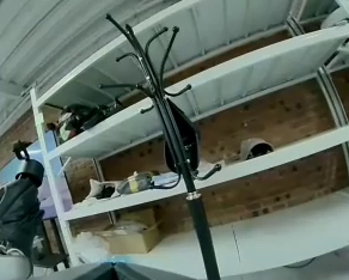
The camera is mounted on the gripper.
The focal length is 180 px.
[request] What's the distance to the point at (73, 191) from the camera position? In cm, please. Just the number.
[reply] 166.1
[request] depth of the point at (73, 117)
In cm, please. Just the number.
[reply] 90.8
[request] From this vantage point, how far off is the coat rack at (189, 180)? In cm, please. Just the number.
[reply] 63.4
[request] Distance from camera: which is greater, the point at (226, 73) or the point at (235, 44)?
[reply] point at (235, 44)
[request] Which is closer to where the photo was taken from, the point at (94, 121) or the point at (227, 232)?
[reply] point at (94, 121)
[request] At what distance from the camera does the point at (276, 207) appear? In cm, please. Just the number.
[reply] 127.8
